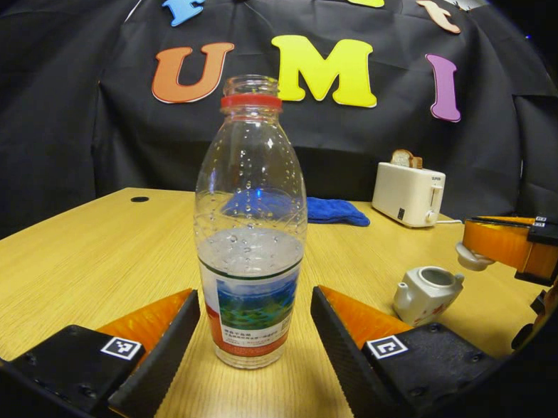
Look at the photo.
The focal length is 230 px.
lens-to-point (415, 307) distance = 173 mm.
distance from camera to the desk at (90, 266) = 223 mm.
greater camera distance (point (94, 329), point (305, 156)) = Point (305, 156).
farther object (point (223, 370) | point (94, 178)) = Point (94, 178).
